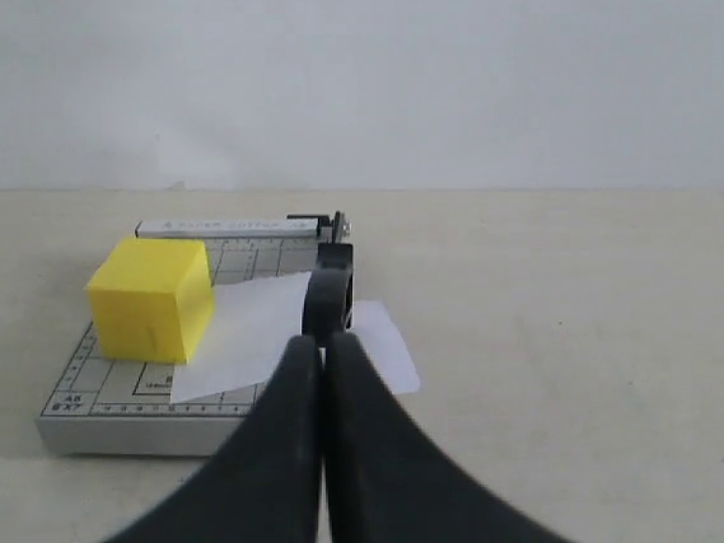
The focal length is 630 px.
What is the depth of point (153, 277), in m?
0.41
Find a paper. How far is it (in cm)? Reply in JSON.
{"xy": [258, 310], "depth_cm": 47.1}
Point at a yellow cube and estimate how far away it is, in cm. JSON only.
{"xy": [149, 291], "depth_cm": 39.8}
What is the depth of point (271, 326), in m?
0.46
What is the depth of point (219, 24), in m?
0.62
